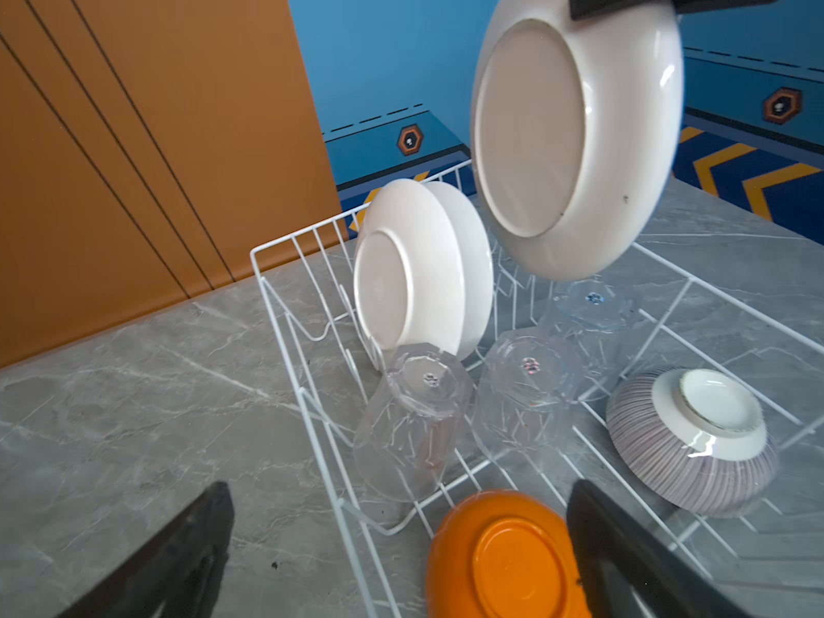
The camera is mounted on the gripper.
Laterally, the rack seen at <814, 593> lies away from the gripper tips by 11 inches to the right.
Distance from the claw tips to the white plate seen at <577, 88> is estimated at 9 inches.
Aligning the fingers with the orange bowl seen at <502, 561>, as seen in the wrist camera, takes a vertical move of 5 inches down.
Going by the hand-eye camera, the hand must shift toward the rack down.
